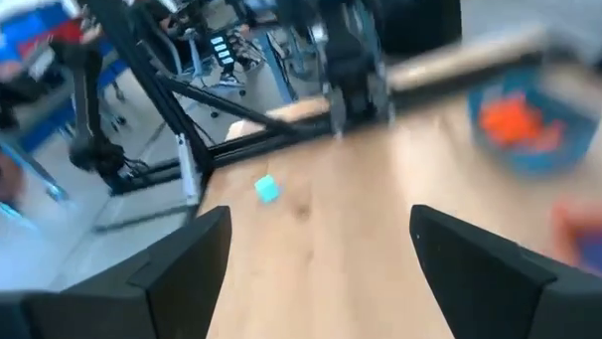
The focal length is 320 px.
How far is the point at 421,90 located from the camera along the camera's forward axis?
64.4 cm

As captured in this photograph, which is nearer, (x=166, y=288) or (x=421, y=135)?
(x=166, y=288)

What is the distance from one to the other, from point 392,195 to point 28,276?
2.672m

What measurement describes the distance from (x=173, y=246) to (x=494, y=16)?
11.049 ft

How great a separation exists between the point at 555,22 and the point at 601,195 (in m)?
2.671

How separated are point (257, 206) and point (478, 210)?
349 millimetres

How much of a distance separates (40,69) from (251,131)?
1.432 ft

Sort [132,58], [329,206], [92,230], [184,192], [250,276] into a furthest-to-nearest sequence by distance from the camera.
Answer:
1. [92,230]
2. [184,192]
3. [132,58]
4. [329,206]
5. [250,276]

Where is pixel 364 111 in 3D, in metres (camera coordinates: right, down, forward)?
(0.126, -0.115, 0.640)

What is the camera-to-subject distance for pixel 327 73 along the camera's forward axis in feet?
1.940

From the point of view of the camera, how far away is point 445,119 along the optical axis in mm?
576

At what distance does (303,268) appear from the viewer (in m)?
0.443

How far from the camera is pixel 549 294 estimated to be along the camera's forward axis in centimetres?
5.7

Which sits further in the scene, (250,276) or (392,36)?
(392,36)

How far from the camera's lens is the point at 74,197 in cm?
279.5

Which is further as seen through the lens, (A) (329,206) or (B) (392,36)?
(B) (392,36)

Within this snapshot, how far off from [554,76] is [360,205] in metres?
0.418

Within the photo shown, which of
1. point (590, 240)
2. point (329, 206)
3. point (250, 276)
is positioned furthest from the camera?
point (329, 206)

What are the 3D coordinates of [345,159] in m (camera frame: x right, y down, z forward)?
(0.081, -0.019, 0.592)

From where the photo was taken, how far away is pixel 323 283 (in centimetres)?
41.6

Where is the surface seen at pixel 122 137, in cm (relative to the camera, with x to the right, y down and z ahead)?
(-196.5, -35.0, 347.5)

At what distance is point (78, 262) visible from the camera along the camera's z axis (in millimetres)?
2042

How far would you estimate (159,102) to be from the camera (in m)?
0.622
